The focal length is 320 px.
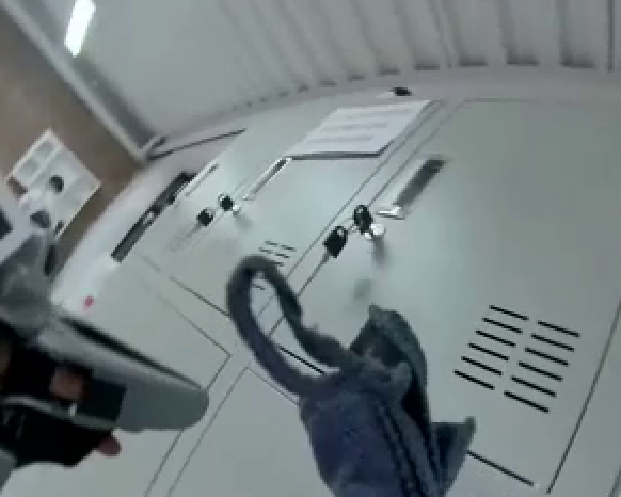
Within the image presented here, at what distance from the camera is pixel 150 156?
4809 millimetres

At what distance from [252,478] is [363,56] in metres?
2.010

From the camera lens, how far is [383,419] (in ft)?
0.277

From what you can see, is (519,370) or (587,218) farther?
(587,218)

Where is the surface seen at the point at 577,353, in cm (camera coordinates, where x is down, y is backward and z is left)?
(5.4, -14.1, -15.7)

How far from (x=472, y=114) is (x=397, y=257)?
0.255 meters

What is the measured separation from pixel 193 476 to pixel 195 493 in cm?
1.6

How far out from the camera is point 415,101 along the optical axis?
49.7cm

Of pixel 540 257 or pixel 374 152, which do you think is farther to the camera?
pixel 374 152

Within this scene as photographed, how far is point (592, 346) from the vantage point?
0.453ft

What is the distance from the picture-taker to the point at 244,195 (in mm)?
563

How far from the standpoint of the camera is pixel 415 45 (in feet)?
4.939

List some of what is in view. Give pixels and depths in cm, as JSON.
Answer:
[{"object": "dark blue cloth", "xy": [372, 429], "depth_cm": 8.4}]

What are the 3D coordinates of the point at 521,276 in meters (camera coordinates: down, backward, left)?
(0.013, -0.199, -0.149)

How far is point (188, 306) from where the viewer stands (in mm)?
423

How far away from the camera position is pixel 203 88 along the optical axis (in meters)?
3.102

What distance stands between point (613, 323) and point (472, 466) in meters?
0.129
